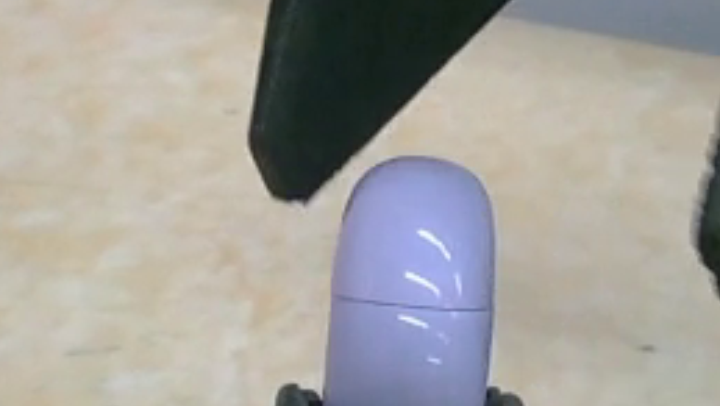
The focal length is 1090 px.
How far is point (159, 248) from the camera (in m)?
0.562
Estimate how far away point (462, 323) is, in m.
0.127
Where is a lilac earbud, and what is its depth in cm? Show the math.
Position in the image: (412, 293)
Edge pixels: (330, 335), (491, 350)
Apparent size = √((491 - 330)² + (350 - 335)²) = 162 px
Real size ≈ 1.9 cm
Depth = focal length × real size / apparent size = 1090 × 1.9 / 162 = 12.8 cm
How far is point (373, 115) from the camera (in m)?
0.173
